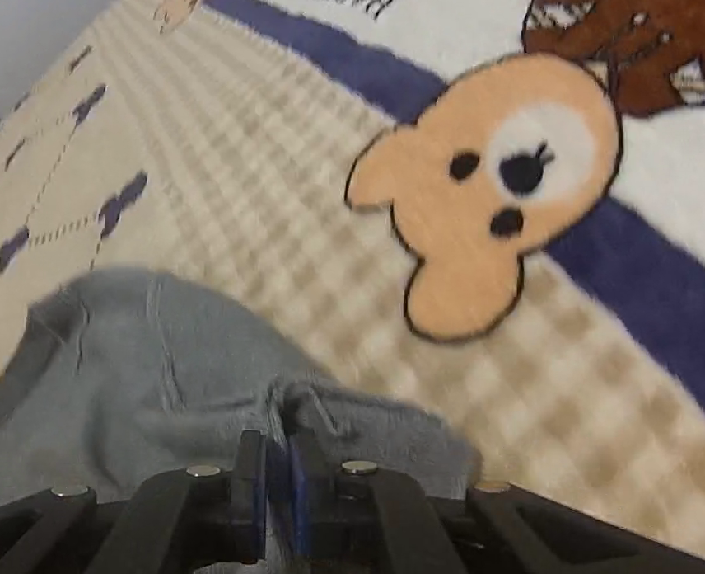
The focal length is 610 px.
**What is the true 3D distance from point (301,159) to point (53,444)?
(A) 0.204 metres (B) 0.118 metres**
(A) 0.204 metres

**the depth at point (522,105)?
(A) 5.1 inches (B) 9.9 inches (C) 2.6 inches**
(B) 9.9 inches

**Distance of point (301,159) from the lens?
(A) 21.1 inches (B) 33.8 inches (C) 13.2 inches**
(C) 13.2 inches

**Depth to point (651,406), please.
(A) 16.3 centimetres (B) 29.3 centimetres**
(A) 16.3 centimetres

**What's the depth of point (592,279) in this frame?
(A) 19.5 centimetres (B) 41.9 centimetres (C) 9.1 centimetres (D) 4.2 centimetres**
(A) 19.5 centimetres

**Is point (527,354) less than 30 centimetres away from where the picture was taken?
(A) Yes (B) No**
(A) Yes

